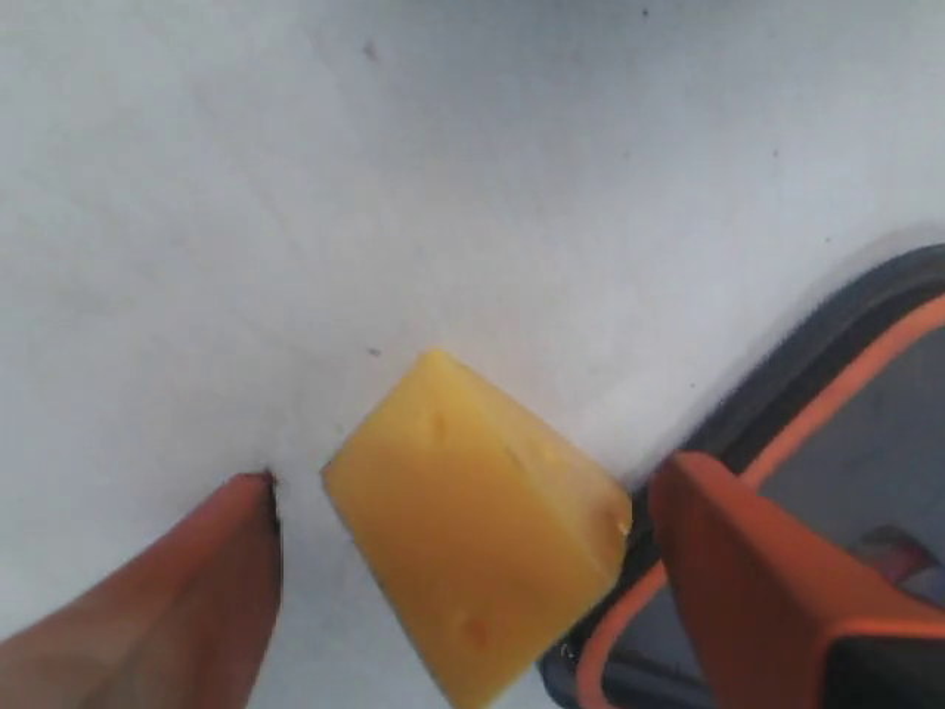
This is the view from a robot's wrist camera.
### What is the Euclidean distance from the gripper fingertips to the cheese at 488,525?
The gap is 0.5 in.

